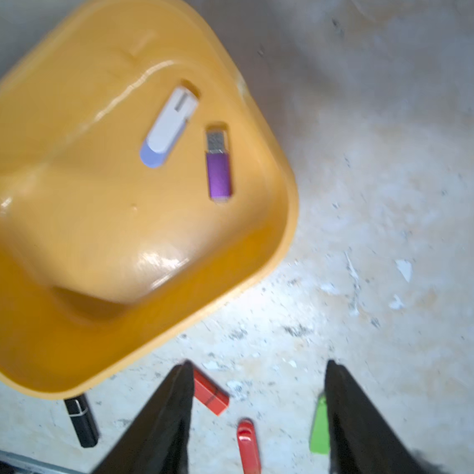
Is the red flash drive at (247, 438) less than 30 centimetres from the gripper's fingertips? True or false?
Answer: true
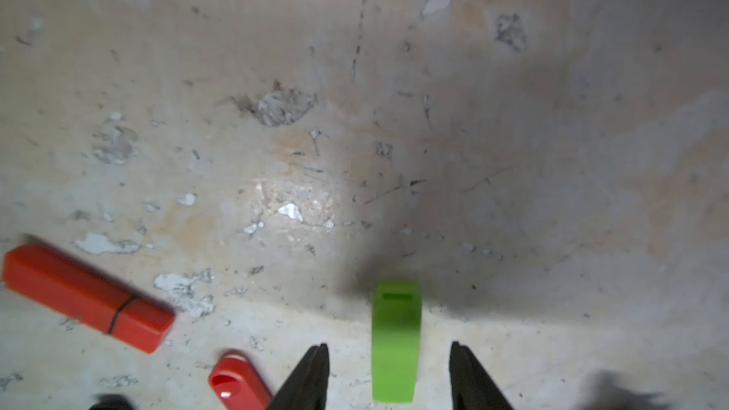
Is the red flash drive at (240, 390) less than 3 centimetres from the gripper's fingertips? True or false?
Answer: false
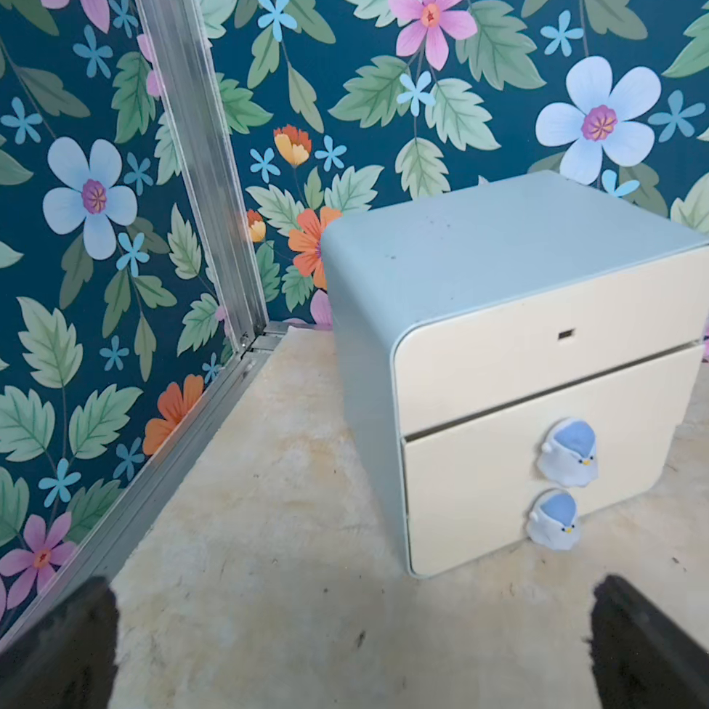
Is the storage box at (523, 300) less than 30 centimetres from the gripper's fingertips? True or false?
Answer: true
